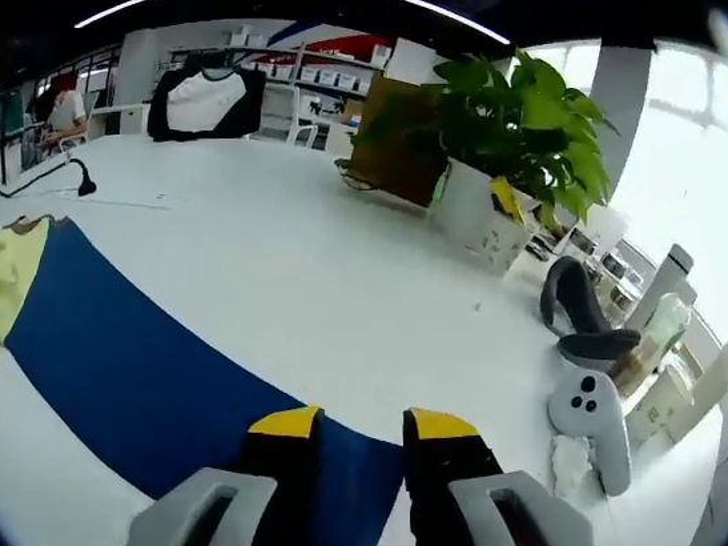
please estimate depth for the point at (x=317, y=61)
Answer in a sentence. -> The distance between the lens and the point at (x=317, y=61) is 146.7 inches.
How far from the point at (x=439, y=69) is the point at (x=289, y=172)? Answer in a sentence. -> Taking depth into account, the point at (x=289, y=172) and the point at (x=439, y=69) are 14.3 inches apart.
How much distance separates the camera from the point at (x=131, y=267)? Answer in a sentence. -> The estimated depth of the point at (x=131, y=267) from the camera is 7.8 inches.
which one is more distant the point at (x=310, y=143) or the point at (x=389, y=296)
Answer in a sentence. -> Ranking the point at (x=310, y=143) and the point at (x=389, y=296) by depth, the farther comes out as the point at (x=310, y=143).
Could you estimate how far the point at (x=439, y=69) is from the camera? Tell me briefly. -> The scene depth at the point at (x=439, y=69) is 15.7 inches.
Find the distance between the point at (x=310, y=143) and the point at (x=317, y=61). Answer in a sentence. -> The point at (x=317, y=61) lies at a distance from the point at (x=310, y=143) of about 110.1 inches.
